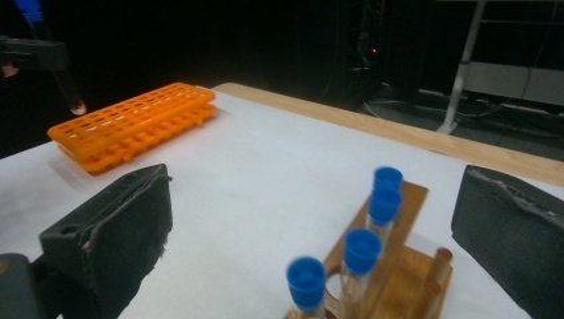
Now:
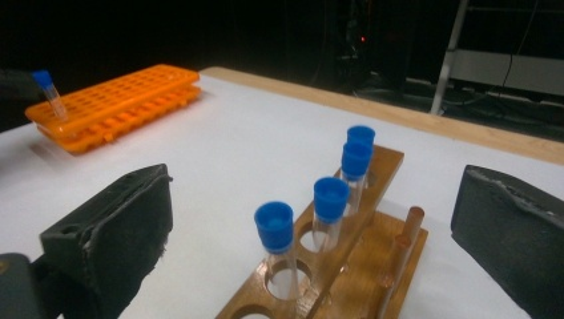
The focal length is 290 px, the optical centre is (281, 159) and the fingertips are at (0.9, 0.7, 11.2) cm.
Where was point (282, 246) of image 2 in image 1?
[312, 303]
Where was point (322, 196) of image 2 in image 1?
[353, 250]
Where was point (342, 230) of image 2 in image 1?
[371, 279]
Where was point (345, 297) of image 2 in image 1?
out of view
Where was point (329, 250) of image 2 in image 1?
[358, 300]
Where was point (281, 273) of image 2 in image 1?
out of view
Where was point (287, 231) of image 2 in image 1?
[319, 292]
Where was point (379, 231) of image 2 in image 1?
[402, 266]
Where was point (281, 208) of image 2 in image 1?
[312, 265]
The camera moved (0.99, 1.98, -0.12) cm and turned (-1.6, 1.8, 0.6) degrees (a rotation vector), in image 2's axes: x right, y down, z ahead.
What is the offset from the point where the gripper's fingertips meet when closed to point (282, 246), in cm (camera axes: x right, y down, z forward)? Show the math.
Match in image 1: (312, 303)
Lens distortion: small
Without the rotation = (312, 303) rotated by (1.6, -1.8, -0.6) degrees = (304, 292)
Shift in y = 292 - 246 = 46 px
Pixels from centre = 292 - 159 = 133 px
Depth = (focal length · move down - pixels from centre · move ahead) / shift = (290 · 1.98 - 133 · (-0.12)) / 46 = (574.2 - (-15.96)) / 46 = 590.16 / 46 = 12.8 cm
Right of the camera = (x - centre x) · depth / focal length = (282 - 281) · 12.8 / 290 = 0.0 cm
Down from the camera = (y - centre y) · depth / focal length = (246 - 159) · 12.8 / 290 = 3.8 cm
Offset = (right, down, depth) - fingertips = (0.0, 3.8, 12.8) - (0.9, 0.7, 11.2) = (-0.9, 3.1, 1.6) cm
Between the fingers? no
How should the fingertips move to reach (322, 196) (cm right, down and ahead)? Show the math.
Match in image 1: (353, 250)
Lens distortion: small
Without the rotation = (353, 250) rotated by (1.6, -1.8, -0.6) degrees = (344, 240)
Shift in y = 240 - 196 = 44 px
Pixels from centre = 240 - 159 = 81 px
Depth = (focal length · move down - pixels from centre · move ahead) / shift = (290 · 1.98 - 81 · (-0.12)) / 44 = (574.2 - (-9.72)) / 44 = 583.92 / 44 = 13.3 cm
Right of the camera = (x - centre x) · depth / focal length = (322 - 281) · 13.3 / 290 = 1.9 cm
Down from the camera = (y - centre y) · depth / focal length = (196 - 159) · 13.3 / 290 = 1.7 cm
Offset = (right, down, depth) - fingertips = (1.9, 1.7, 13.3) - (0.9, 0.7, 11.2) = (1.0, 1.0, 2.1) cm
Between the fingers? no
